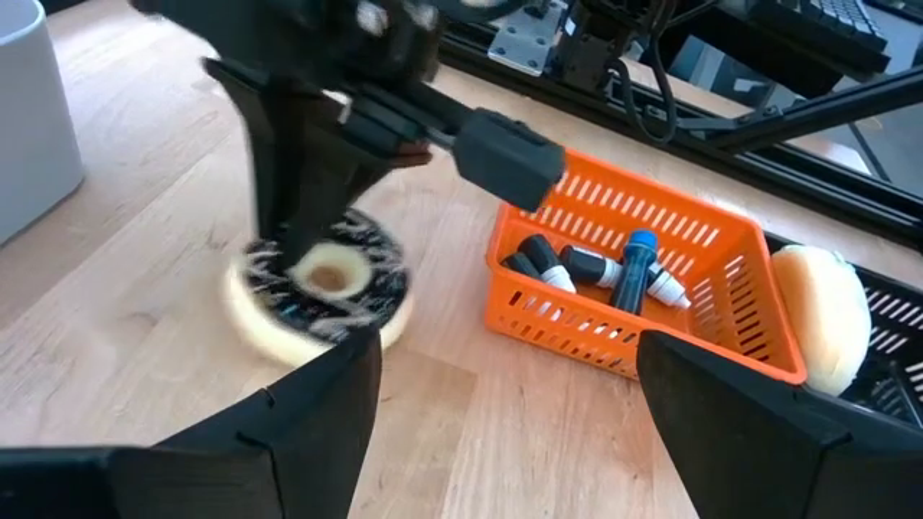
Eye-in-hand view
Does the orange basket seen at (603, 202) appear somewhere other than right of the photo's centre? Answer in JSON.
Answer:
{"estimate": "no"}
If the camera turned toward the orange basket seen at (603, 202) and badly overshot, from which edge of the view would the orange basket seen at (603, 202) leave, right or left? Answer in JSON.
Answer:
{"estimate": "left"}
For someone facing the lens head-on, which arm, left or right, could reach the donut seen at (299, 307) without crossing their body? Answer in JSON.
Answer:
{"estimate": "right"}
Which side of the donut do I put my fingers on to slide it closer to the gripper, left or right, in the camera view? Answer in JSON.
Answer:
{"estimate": "left"}
